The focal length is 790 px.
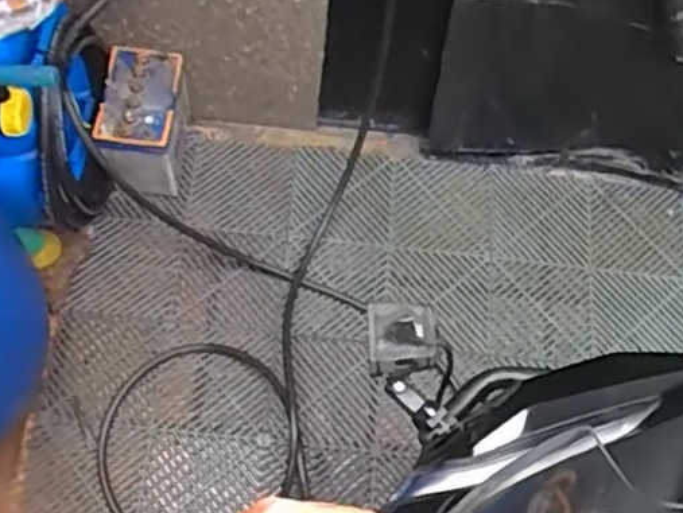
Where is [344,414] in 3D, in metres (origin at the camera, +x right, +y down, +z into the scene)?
(0.005, 0.291, 1.454)

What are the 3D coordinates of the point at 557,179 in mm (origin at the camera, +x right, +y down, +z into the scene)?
(450, -160, 1677)

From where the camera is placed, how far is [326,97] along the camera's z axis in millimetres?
1597

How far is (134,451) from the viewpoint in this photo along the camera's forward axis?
4.564ft

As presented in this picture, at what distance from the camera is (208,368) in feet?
4.780

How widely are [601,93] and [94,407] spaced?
1091mm

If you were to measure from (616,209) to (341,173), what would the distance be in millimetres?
569

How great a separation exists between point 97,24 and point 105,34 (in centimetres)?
4.5

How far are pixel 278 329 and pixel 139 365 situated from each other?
265mm

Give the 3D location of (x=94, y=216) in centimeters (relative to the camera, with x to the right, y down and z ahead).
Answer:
(-47.3, -7.7, 151.6)

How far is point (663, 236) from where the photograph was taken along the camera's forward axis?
5.323ft

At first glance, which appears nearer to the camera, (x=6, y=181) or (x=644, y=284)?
(x=6, y=181)

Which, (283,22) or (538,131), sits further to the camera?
(538,131)

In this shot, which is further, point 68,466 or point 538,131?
point 538,131

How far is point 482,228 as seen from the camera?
1.612 m

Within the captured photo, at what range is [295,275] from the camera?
1536mm

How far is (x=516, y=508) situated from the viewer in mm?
565

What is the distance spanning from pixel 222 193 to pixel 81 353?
41.6 cm

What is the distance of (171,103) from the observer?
144.1cm

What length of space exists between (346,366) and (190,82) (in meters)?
0.638

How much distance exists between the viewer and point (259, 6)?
1.334m
